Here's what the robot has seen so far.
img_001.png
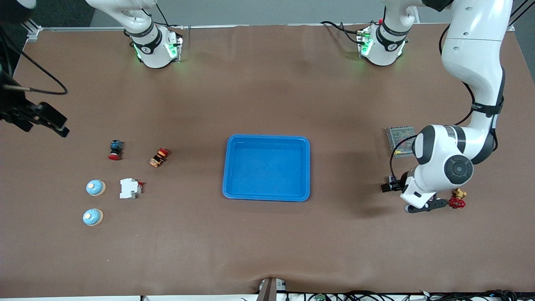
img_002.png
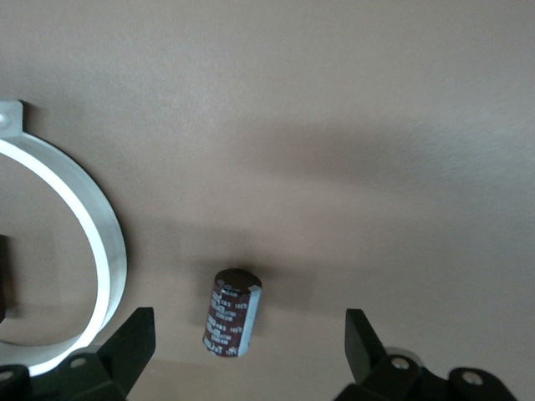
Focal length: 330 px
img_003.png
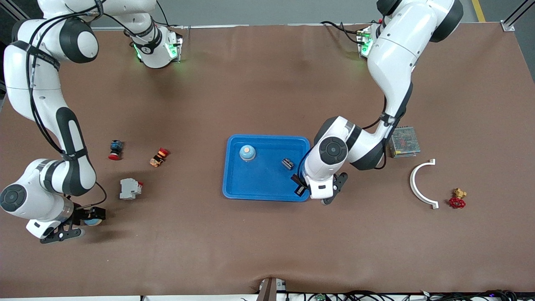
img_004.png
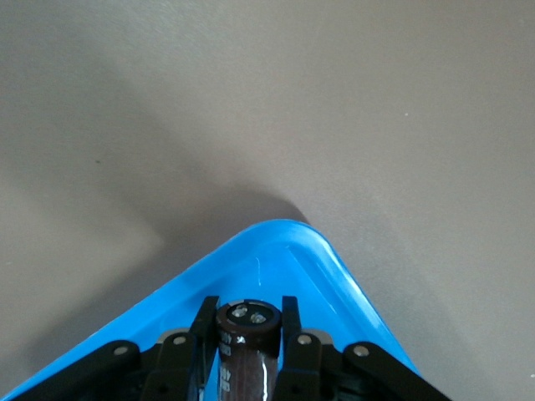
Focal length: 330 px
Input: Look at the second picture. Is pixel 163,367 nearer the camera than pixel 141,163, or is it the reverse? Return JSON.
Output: {"result": "pixel 141,163"}
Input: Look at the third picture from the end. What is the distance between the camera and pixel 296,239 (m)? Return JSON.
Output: {"result_m": 0.206}
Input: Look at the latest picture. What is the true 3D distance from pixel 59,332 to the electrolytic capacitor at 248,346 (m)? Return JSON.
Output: {"result_m": 0.165}
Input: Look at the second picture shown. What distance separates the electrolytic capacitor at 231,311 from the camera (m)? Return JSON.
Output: {"result_m": 0.190}
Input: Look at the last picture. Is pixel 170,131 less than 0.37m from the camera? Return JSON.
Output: {"result": true}
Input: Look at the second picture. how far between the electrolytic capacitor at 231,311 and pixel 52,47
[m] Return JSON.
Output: {"result_m": 0.185}
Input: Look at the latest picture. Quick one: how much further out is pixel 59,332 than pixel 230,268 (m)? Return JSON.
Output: {"result_m": 0.036}
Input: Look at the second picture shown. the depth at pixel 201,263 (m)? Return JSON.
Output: {"result_m": 0.213}
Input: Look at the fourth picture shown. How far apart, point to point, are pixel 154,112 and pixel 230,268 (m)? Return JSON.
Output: {"result_m": 0.102}
